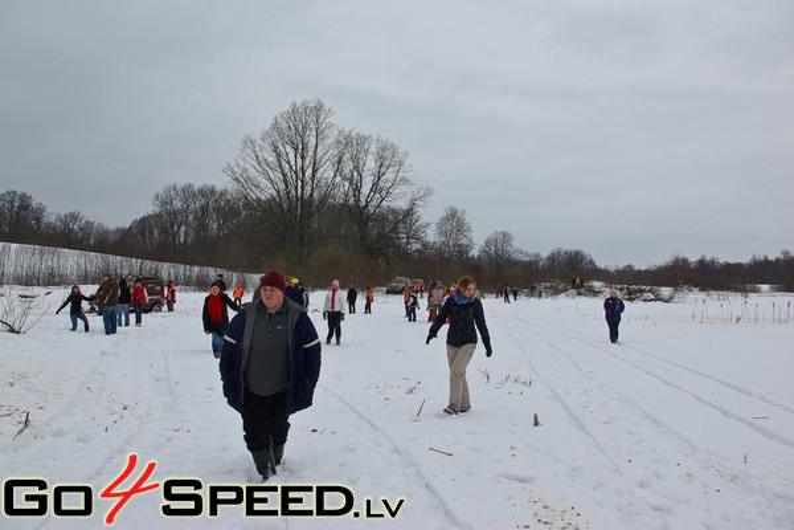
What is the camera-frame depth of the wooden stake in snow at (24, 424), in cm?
568.0
